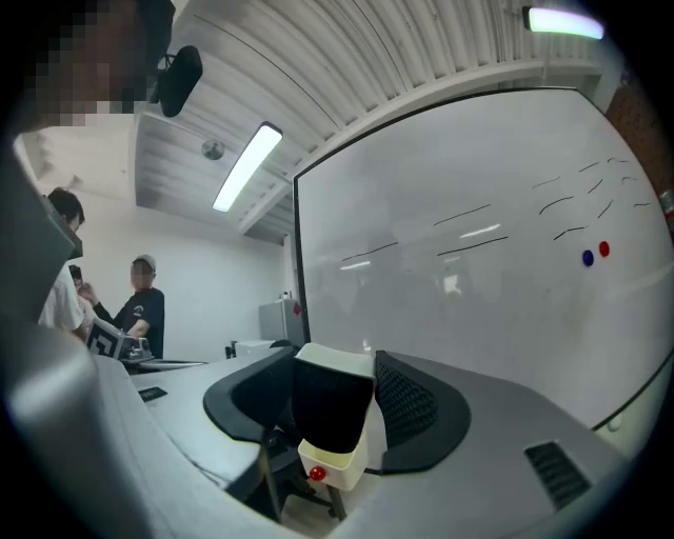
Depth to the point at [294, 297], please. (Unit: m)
2.885 meters

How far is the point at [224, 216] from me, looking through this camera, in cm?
228.1 centimeters

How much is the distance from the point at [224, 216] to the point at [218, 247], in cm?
56.2 centimeters

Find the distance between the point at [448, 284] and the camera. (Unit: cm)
24.5 centimeters

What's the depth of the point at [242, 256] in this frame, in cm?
248.6 centimeters

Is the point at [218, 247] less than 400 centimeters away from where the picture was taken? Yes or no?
yes

